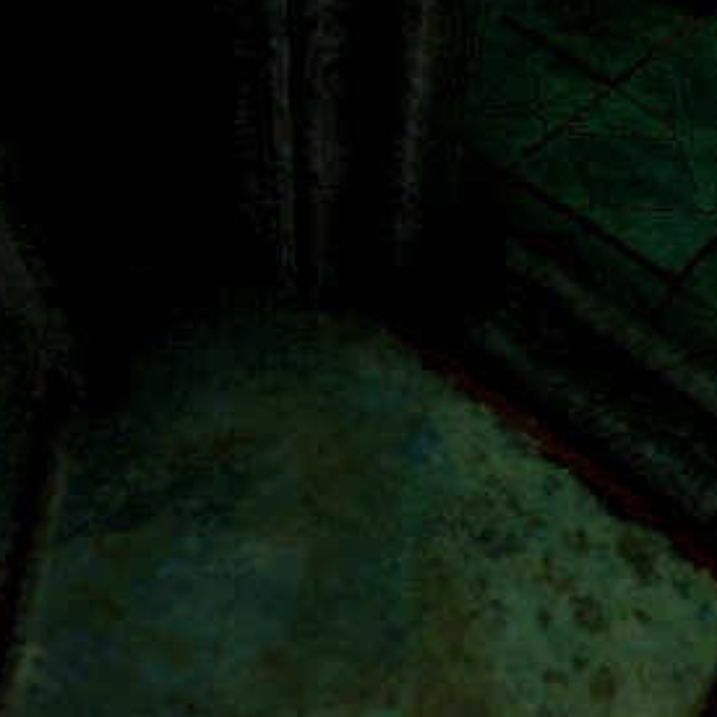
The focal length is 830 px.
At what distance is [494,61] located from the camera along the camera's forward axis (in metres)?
3.55

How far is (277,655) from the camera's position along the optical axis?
2057 mm

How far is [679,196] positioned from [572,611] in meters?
1.79

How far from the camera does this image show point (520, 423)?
2.38 m

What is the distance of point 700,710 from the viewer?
1.97m

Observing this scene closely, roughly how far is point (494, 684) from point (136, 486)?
99 cm

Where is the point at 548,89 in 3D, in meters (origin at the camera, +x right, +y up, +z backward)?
(0.83, 1.18, -3.46)

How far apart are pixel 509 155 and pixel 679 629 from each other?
1.91 metres

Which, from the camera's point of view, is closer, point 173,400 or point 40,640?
point 40,640

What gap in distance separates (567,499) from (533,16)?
97.7 inches

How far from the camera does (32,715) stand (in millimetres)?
2008

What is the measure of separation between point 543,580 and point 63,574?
1116mm

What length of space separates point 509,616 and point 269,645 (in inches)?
21.9

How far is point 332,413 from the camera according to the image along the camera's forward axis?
2394 mm

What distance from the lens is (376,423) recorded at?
238 centimetres

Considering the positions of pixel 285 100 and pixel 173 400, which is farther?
pixel 173 400

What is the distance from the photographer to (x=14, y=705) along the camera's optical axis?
6.63 feet

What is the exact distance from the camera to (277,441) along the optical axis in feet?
7.69

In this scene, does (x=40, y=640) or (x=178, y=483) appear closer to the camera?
(x=40, y=640)

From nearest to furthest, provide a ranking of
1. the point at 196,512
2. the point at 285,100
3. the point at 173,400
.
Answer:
the point at 285,100 < the point at 196,512 < the point at 173,400

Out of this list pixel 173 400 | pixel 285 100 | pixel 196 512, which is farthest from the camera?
pixel 173 400

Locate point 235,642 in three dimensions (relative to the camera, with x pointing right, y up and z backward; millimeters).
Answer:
(-248, -627, -2075)

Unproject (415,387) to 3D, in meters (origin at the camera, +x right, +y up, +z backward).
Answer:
(0.18, -0.08, -2.44)
